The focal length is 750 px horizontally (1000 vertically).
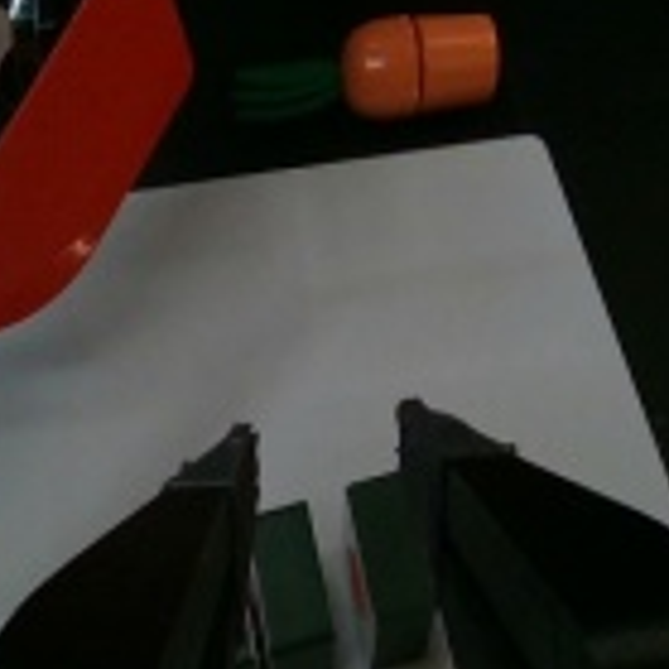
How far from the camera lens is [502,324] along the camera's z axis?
0.292 m

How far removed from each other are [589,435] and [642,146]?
12.3 cm

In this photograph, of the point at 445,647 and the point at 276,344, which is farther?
the point at 276,344

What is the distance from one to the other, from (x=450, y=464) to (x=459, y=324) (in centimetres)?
18.3

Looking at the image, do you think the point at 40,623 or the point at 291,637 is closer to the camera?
the point at 40,623

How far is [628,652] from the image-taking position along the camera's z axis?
0.074 metres

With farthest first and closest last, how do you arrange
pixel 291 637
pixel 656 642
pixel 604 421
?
pixel 604 421 → pixel 291 637 → pixel 656 642

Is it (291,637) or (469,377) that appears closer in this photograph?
(291,637)

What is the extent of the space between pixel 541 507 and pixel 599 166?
26.2cm

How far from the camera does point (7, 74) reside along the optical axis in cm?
35.8

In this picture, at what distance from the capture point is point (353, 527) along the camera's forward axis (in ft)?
0.738

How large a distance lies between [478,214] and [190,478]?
230 millimetres

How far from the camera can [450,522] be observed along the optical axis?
4.59 inches

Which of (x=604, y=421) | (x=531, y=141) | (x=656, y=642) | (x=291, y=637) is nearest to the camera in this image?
(x=656, y=642)

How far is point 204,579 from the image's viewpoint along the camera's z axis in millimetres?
92

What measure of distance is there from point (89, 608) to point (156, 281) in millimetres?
227

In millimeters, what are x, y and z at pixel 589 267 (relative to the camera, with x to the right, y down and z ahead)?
(104, -21, 306)

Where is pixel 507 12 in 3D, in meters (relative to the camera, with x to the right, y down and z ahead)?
(0.089, -0.124, 0.382)

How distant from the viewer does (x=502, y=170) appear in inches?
12.96

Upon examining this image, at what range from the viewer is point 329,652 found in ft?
0.694

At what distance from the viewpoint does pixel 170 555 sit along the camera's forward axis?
91 millimetres

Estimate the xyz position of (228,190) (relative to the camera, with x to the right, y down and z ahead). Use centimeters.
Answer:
(-4.6, -4.7, 32.4)

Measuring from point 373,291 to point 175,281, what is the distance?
0.080 metres
